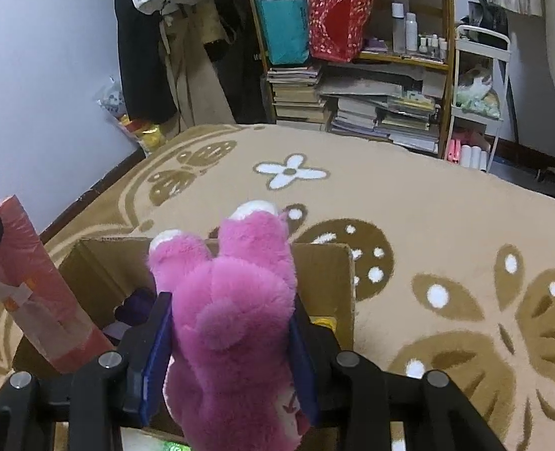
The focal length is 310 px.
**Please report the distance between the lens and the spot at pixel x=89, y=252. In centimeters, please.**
Roughly 26.1 centimeters

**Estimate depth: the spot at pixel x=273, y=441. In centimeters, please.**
Roughly 9.6 centimeters

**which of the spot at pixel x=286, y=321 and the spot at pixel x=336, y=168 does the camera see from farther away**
The spot at pixel x=336, y=168

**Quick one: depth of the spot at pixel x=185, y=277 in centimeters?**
Roughly 10.9 centimeters

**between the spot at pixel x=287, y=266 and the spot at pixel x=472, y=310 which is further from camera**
The spot at pixel x=472, y=310

